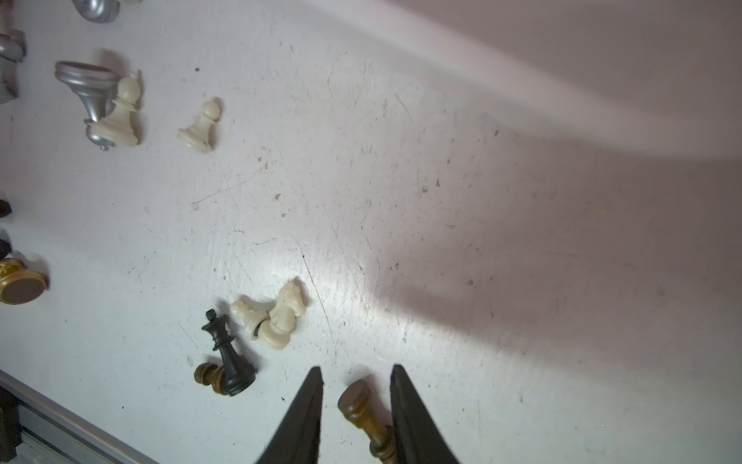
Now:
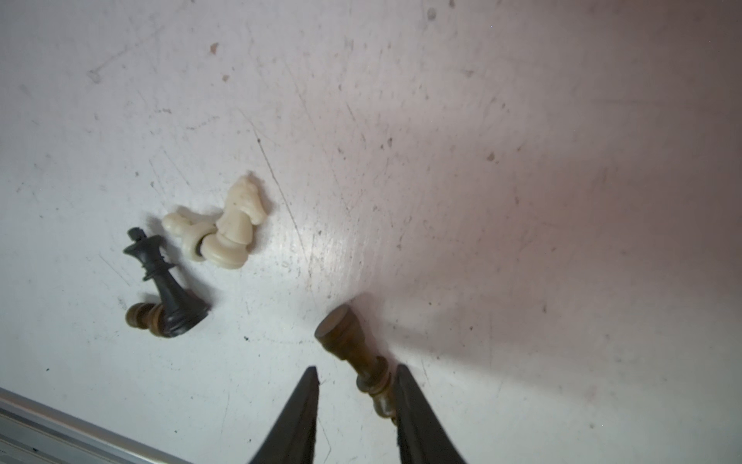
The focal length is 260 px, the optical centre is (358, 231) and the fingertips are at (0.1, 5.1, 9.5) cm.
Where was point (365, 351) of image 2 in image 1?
[377, 421]
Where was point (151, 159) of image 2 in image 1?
[226, 261]
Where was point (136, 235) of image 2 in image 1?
[211, 316]
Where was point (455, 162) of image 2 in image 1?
[444, 283]
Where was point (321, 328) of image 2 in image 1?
[343, 400]
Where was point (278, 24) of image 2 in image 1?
[321, 186]
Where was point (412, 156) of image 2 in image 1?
[413, 277]
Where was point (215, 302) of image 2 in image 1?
[261, 367]
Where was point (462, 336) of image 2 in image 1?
[456, 415]
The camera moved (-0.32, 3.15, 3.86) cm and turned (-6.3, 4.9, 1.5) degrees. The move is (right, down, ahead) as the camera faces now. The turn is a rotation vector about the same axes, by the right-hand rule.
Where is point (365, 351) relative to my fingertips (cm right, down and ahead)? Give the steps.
Match in image 1: (377, 421)
Lens distortion: small, but non-square pixels can throw off triangulation
Depth by eye ~ 11.1 cm
Right of the camera ~ 0.3 cm
Down from the camera ~ 4.8 cm
Offset = (right, down, depth) - fingertips = (0.3, 4.8, 11.1) - (0.1, 5.1, 9.5) = (0.2, -0.3, 1.6) cm
Between the fingers? no
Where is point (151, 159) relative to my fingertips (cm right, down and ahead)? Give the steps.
Match in image 1: (226, 261)
Lens distortion: small, but non-square pixels can throw off triangulation
Depth by eye ~ 11.3 cm
Right of the camera ~ -9.0 cm
Down from the camera ~ -2.9 cm
Offset = (right, down, depth) - fingertips = (-9.0, -2.9, 11.3) - (0.1, 5.1, 9.5) = (-9.1, -8.0, 1.8) cm
Between the fingers? no
